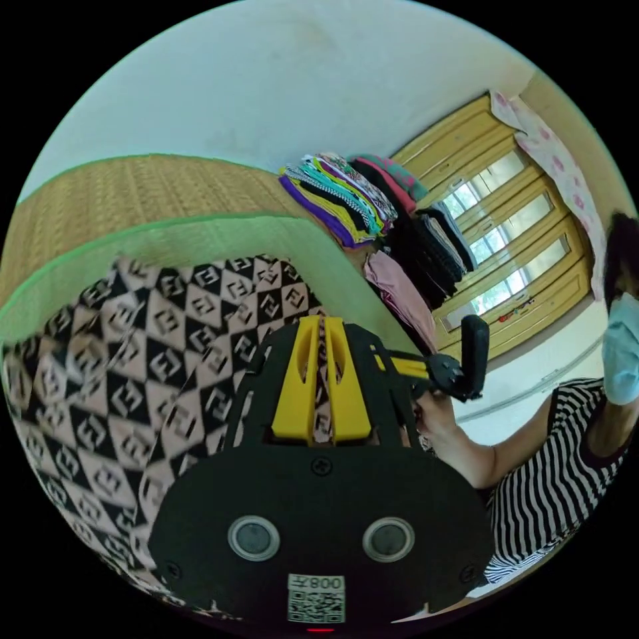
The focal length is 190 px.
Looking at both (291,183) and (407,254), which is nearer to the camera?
(291,183)

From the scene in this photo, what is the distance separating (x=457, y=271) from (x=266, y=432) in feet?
4.067

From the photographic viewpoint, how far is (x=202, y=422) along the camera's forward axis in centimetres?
14.9

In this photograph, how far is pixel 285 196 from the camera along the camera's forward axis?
56.4cm

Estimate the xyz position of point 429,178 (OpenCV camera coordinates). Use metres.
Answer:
(0.797, -1.114, 1.017)

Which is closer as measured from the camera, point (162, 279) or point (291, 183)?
point (162, 279)

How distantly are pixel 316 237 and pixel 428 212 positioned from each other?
31.46 inches

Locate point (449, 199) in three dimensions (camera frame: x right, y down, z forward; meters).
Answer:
(0.963, -0.972, 1.046)

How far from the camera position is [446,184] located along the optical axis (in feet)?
3.210

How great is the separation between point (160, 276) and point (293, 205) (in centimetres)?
54.6

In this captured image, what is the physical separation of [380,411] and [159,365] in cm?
20.3

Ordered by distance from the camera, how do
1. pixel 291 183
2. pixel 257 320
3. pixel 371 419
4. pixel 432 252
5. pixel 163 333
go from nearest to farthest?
pixel 371 419
pixel 163 333
pixel 257 320
pixel 291 183
pixel 432 252

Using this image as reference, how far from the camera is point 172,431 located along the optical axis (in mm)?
123

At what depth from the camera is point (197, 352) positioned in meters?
0.182

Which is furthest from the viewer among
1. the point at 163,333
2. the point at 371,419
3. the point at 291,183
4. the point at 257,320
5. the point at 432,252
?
the point at 432,252

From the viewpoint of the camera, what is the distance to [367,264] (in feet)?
2.286

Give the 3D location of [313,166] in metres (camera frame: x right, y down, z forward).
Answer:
(-0.040, -0.581, 0.538)

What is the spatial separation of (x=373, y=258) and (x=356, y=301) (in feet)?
1.151

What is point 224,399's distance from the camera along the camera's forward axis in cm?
17.8

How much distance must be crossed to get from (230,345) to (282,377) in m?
0.163

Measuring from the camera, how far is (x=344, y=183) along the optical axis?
1.762 feet

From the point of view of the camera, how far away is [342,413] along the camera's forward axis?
69 mm

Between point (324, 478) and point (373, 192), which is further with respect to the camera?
point (373, 192)
